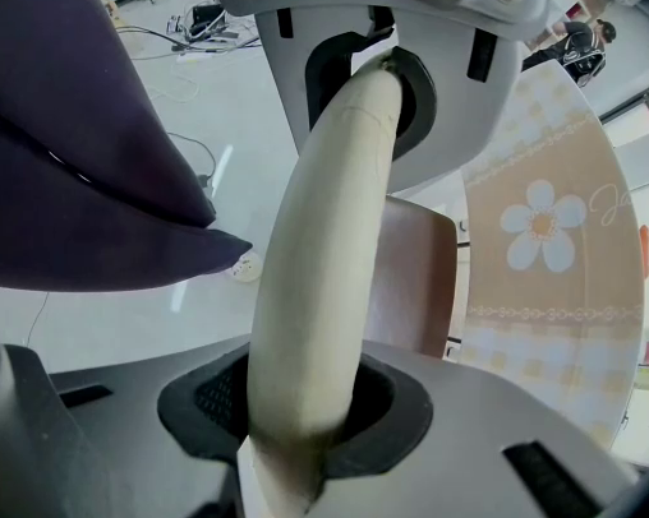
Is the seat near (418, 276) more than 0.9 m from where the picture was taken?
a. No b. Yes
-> a. No
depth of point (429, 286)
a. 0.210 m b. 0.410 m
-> b. 0.410 m
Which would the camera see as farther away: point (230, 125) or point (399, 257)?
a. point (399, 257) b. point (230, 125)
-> b. point (230, 125)
